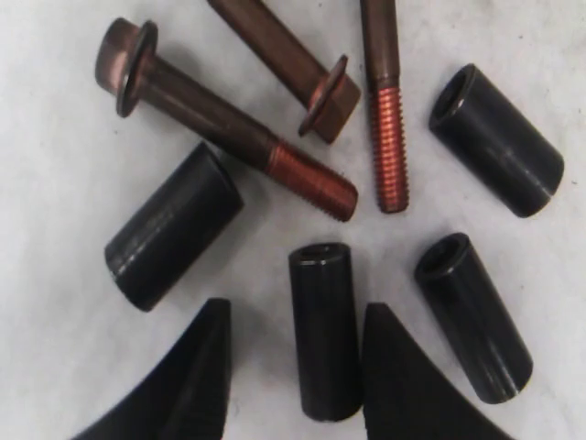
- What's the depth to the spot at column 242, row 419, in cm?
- 12.7 centimetres
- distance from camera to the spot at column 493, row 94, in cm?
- 11.0 centimetres
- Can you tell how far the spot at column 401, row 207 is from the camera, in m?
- 0.117 metres
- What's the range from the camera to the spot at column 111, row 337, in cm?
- 11.8 centimetres
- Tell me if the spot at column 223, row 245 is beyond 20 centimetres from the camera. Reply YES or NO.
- NO
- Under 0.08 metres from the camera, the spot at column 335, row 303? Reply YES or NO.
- NO
